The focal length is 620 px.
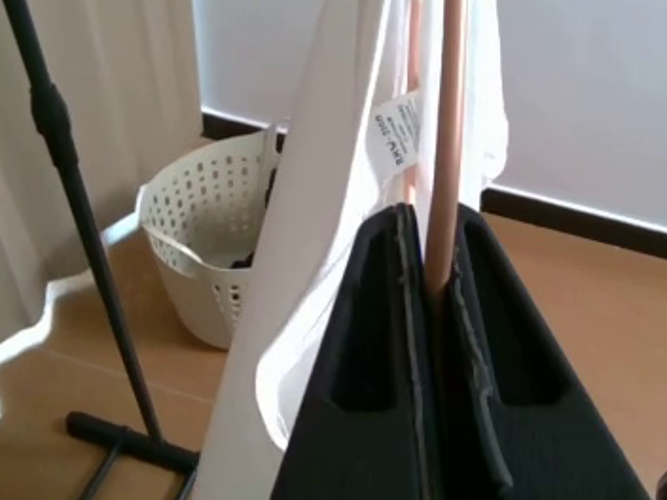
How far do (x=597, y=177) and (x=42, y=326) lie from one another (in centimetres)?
132.8

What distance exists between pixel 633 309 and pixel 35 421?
1367mm

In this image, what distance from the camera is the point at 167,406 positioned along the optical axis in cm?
128.7

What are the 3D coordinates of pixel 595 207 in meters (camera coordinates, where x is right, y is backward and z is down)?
(0.672, -1.540, -0.110)

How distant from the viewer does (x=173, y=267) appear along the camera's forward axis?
1198 millimetres

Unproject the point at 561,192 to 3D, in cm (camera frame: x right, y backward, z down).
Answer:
(58.4, -154.5, -14.8)

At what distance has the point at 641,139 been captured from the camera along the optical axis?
136.0cm

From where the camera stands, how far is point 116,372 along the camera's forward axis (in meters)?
1.337

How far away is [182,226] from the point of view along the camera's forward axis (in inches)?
54.88

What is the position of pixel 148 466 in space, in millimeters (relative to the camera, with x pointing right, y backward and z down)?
(-353, -1204, 417)

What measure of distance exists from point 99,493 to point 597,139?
4.230 feet

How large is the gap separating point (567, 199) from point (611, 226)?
138 mm

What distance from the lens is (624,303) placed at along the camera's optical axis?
4.899 feet

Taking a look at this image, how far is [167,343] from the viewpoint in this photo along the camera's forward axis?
138.9cm

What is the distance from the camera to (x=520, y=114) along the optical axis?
4.711ft

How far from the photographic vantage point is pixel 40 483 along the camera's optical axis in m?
1.170
